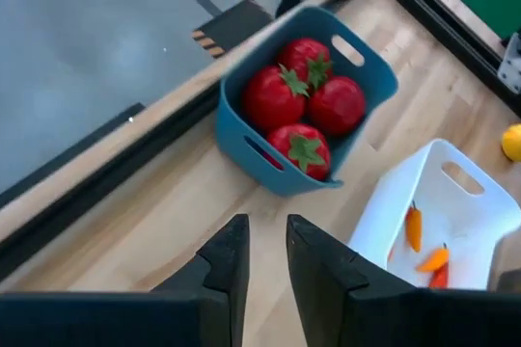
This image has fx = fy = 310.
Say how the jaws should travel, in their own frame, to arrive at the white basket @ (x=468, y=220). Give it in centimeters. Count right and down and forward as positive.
+27.0, +12.7, +24.7

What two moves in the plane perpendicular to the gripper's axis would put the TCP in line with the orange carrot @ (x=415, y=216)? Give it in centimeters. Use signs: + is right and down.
+20.1, +12.1

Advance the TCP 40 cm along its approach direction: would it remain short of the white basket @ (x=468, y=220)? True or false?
False.

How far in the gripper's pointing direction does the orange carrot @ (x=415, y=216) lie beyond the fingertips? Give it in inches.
9.7

